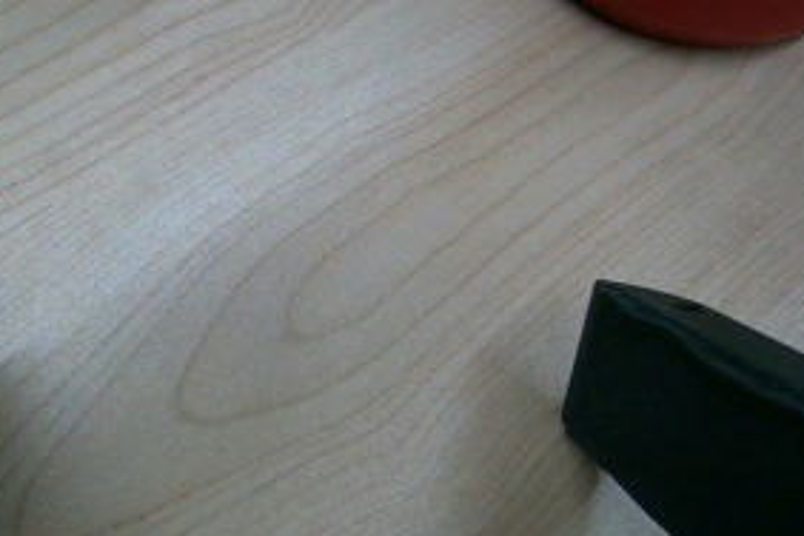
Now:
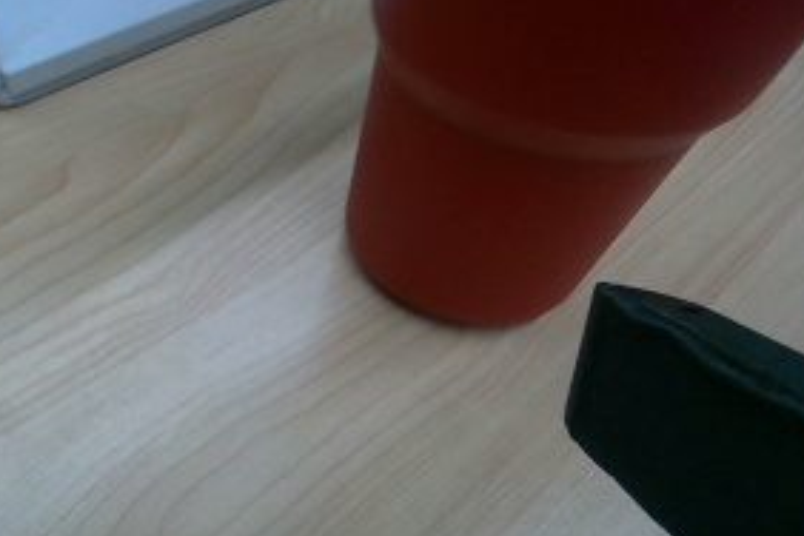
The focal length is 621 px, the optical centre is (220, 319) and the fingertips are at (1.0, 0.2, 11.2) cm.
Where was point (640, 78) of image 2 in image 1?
out of view
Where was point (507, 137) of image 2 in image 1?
out of view
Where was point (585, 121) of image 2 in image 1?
out of view
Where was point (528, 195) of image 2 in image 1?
out of view
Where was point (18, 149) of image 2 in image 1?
out of view
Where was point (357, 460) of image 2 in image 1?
[550, 221]
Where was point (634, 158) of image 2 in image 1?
out of view
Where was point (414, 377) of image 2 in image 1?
[625, 116]
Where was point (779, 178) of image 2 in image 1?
out of view
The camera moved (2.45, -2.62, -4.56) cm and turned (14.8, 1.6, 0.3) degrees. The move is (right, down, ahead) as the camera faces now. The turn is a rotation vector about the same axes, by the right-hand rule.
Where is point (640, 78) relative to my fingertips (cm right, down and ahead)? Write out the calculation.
In image 1: out of view, so can't triangulate
Depth by eye ≈ 12.3 cm
Right of the camera = (x - centre x) * depth / focal length = (640 - 220) * 12.3 / 621 = 8.3 cm
Down from the camera = (y - centre y) * depth / focal length = (78 - 319) * 12.3 / 621 = -4.8 cm
Offset = (right, down, depth) - fingertips = (8.3, -4.8, 12.3) - (1.0, 0.2, 11.2) = (7.3, -5.0, 1.1) cm
Is that point where the fingertips would close? no
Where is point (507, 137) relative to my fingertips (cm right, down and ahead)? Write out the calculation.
In image 1: out of view, so can't triangulate
Depth by eye ≈ 14.2 cm
Right of the camera = (x - centre x) * depth / focal length = (507 - 220) * 14.2 / 621 = 6.6 cm
Down from the camera = (y - centre y) * depth / focal length = (137 - 319) * 14.2 / 621 = -4.2 cm
Offset = (right, down, depth) - fingertips = (6.6, -4.2, 14.2) - (1.0, 0.2, 11.2) = (5.6, -4.4, 3.0) cm
Is that point where the fingertips would close? no
